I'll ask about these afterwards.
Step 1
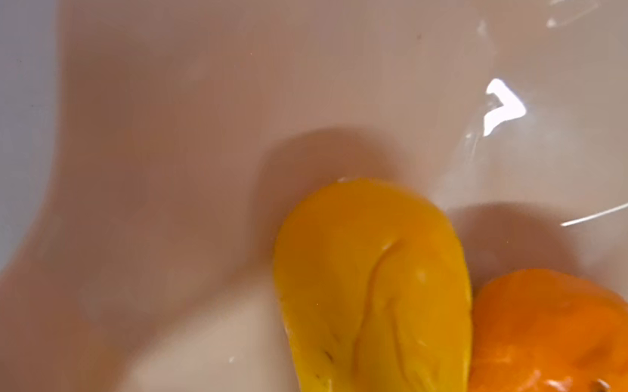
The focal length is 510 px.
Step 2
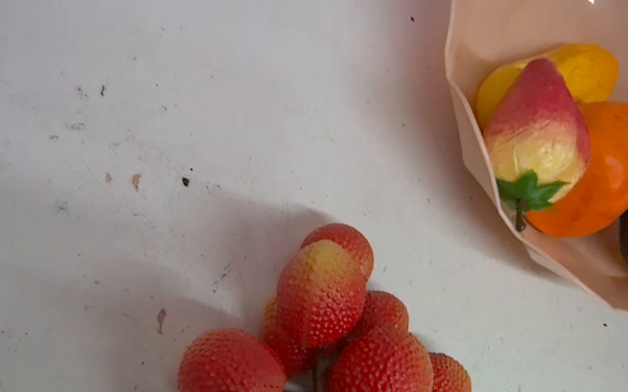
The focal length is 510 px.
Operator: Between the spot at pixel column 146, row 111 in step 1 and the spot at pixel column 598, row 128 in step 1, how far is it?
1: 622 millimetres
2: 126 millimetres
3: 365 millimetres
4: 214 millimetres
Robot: 2
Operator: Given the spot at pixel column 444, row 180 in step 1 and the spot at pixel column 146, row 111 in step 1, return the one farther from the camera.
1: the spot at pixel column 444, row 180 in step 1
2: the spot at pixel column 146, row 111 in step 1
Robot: 1
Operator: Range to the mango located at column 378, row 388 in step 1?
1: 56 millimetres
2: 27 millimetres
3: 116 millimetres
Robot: 3
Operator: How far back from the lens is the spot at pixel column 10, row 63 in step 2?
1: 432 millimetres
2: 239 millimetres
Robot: 2
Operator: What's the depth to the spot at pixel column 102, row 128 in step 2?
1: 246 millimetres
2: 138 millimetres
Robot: 1
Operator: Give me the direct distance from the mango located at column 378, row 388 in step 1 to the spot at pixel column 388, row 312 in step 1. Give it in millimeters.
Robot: 17 millimetres.
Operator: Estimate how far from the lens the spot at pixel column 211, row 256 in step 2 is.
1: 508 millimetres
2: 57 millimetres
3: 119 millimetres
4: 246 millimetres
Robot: 4
